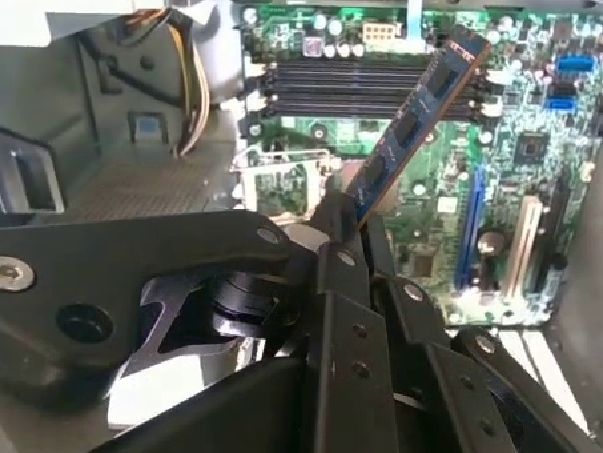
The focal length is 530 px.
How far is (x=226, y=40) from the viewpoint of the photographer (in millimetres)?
344

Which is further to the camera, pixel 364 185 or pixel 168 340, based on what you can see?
pixel 364 185

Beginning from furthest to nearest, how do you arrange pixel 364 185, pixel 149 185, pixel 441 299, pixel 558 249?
pixel 441 299 → pixel 558 249 → pixel 149 185 → pixel 364 185

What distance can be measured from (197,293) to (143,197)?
0.211 meters

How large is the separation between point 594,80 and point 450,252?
0.500 feet

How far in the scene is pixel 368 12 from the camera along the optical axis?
322 mm

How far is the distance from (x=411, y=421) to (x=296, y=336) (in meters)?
0.027

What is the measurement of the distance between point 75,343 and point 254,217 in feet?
0.177

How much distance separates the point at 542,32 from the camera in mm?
320

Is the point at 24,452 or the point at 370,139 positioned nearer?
the point at 24,452

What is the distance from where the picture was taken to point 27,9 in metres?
0.193

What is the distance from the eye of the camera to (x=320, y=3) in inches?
12.79

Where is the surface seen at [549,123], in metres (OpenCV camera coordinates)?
(0.167, -0.069, 0.346)

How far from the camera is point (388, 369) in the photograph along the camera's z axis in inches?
3.32

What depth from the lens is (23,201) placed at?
0.237 metres

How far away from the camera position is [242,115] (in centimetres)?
36.3

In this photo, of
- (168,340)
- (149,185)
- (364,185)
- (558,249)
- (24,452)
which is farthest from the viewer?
(558,249)

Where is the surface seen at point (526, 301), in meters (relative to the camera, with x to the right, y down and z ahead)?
(0.182, 0.061, 0.414)

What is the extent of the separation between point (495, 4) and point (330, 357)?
311 mm

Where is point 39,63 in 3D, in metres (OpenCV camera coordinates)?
(-0.143, -0.089, 0.296)

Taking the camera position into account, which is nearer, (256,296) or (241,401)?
(241,401)

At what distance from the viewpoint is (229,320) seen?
0.350 ft
